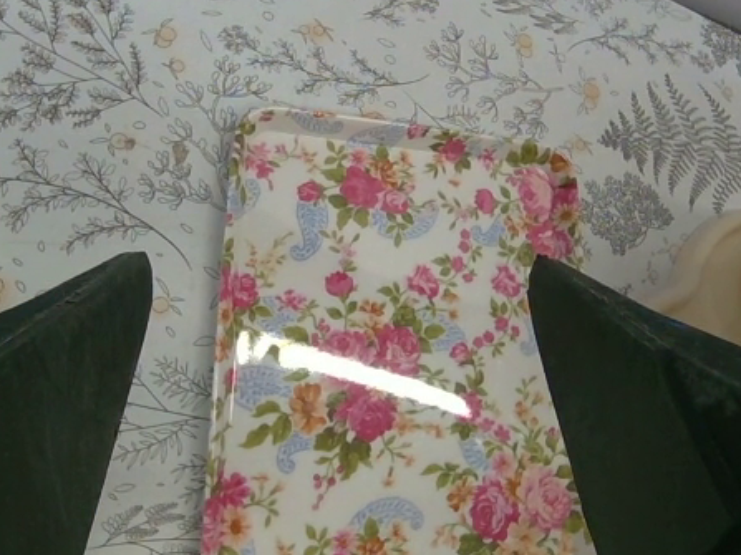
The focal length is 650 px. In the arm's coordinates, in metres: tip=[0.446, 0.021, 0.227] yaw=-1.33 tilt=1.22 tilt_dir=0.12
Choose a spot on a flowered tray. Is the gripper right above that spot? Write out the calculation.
Flowered tray: at (387, 443)
Going straight down, the gripper lands at: (226, 347)
Gap right in the image ≈ 0.089 m
Gap up in the image ≈ -0.045 m
Image right, in the arm's axes = (cos(yaw), sin(yaw)) = (cos(-1.33), sin(-1.33)) = (0.238, -0.971)
Image up, in the arm's axes = (-sin(yaw), cos(yaw)) = (0.971, 0.238)
Move = gap right · image right + gap up · image up = 0.089 · (0.238, -0.971) + (-0.045) · (0.971, 0.238) = (-0.023, -0.097) m
Target = tip + move = (0.446, 0.021) + (-0.023, -0.097) = (0.423, -0.076) m
Distance to move = √((-0.023)² + (-0.097)²) = 0.100 m
Lined up (within 0.02 m)? 0.100 ≥ 0.02, so no
